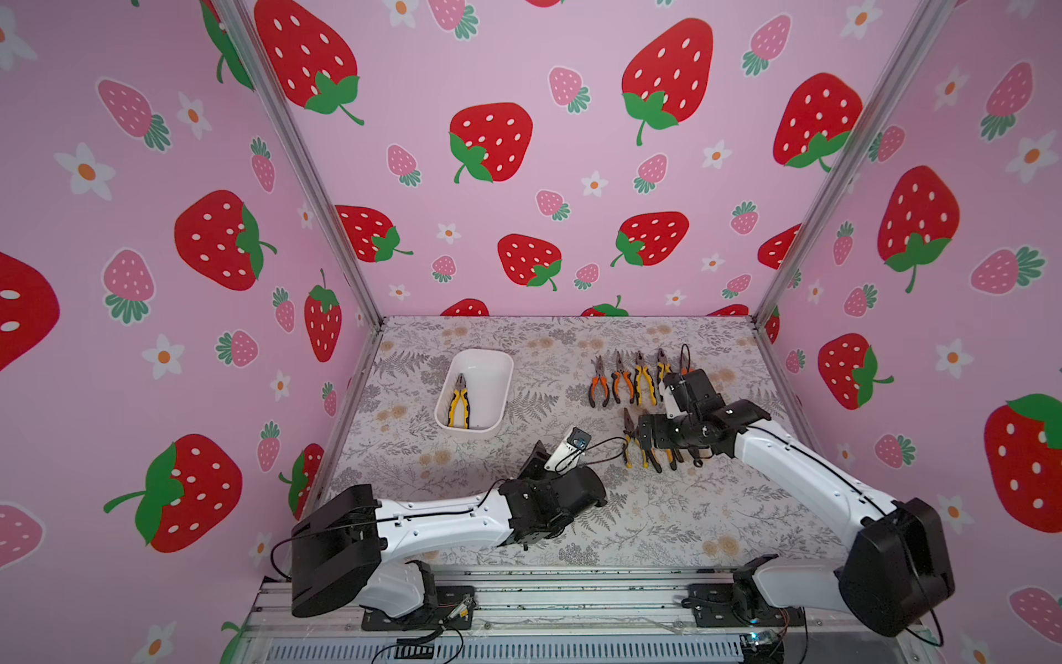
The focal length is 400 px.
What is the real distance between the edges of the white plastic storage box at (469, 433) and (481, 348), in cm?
22.5
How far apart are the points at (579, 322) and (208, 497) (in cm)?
93.0
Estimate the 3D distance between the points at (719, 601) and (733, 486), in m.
0.248
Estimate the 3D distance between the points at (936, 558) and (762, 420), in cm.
22.2
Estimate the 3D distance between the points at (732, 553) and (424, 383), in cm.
82.3
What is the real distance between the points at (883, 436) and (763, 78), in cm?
74.9
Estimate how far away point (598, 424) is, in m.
1.010
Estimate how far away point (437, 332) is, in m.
1.207
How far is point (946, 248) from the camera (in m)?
0.684
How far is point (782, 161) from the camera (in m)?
0.911
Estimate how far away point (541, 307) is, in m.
1.239
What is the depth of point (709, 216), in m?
1.016
